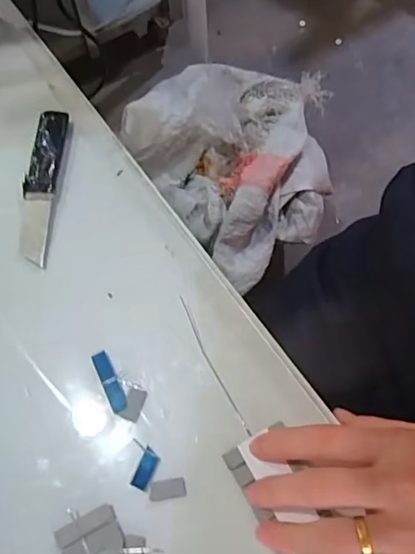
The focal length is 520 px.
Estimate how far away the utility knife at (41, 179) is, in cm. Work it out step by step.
Edges: (55, 111), (26, 259)
Physical size parallel to the image plane ≈ 10.6 cm
Apparent size = √((55 − 26)² + (259 − 111)²) = 151 px
Depth = focal length × physical size / apparent size = 520 × 10.6 / 151 = 36.5 cm
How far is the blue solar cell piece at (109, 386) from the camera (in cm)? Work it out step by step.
Edges: (98, 352), (123, 411)
Physical size parallel to the image plane ≈ 3.8 cm
Apparent size = √((123 − 98)² + (411 − 352)²) = 64 px
Depth = focal length × physical size / apparent size = 520 × 3.8 / 64 = 30.9 cm
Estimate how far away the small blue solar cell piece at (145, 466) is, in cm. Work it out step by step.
Edges: (153, 450), (137, 489)
Physical size parallel to the image plane ≈ 2.4 cm
Apparent size = √((153 − 137)² + (489 − 450)²) = 42 px
Depth = focal length × physical size / apparent size = 520 × 2.4 / 42 = 29.7 cm
